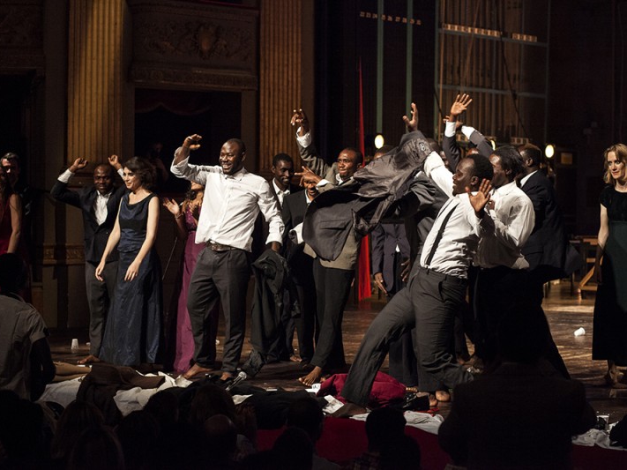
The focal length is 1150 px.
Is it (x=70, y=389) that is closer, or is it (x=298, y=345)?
(x=70, y=389)

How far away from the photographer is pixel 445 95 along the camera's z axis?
1641 centimetres

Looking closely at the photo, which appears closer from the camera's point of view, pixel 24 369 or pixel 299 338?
pixel 24 369

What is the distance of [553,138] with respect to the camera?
1842 cm

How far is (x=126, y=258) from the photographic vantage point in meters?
8.60

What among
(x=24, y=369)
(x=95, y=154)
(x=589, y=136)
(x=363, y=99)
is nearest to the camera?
(x=24, y=369)

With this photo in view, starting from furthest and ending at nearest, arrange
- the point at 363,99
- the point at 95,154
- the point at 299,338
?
the point at 363,99 → the point at 95,154 → the point at 299,338

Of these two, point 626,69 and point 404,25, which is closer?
point 404,25

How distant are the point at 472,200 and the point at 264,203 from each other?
8.14 feet

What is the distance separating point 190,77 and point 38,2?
1.76 m

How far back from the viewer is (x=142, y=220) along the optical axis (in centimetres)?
857

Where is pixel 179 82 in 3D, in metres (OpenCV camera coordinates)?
(-1.41, -1.61, 12.13)

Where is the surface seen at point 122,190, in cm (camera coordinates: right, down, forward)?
(-154, -36, 928)

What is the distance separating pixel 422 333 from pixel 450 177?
40.9 inches

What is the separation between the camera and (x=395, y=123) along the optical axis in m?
14.8

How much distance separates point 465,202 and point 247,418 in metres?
2.26

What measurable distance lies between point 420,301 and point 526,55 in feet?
40.0

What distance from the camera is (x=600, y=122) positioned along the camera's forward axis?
18444mm

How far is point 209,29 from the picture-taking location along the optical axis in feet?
40.4

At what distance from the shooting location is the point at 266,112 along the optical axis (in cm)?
1270

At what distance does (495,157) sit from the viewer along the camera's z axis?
730 centimetres

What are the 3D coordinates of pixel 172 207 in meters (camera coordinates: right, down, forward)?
(-1.08, -0.21, 8.80)

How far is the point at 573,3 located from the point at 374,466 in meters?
15.7
